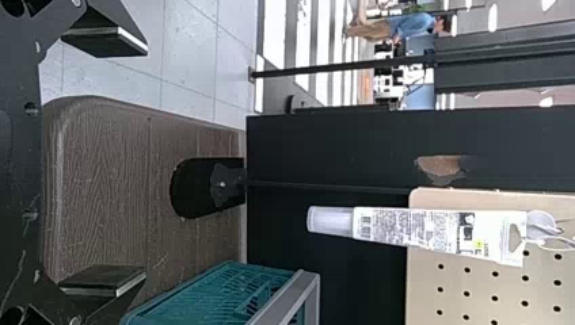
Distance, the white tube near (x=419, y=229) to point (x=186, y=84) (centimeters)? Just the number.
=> 146.3
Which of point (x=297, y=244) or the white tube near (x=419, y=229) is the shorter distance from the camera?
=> white tube near (x=419, y=229)
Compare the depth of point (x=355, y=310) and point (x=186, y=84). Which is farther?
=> point (x=186, y=84)
